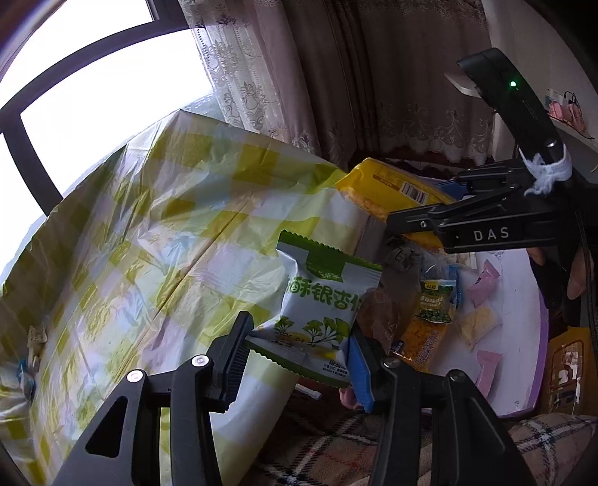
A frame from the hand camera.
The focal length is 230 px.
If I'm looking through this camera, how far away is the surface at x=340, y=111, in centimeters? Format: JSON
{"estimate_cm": 113.1}
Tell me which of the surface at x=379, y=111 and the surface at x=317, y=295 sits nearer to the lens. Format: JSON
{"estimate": "surface at x=317, y=295"}
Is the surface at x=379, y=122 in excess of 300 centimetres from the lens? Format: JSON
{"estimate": false}
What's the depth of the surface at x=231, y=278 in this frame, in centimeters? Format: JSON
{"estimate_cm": 23.3}
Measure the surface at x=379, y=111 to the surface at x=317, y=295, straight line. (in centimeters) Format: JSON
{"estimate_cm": 152.0}
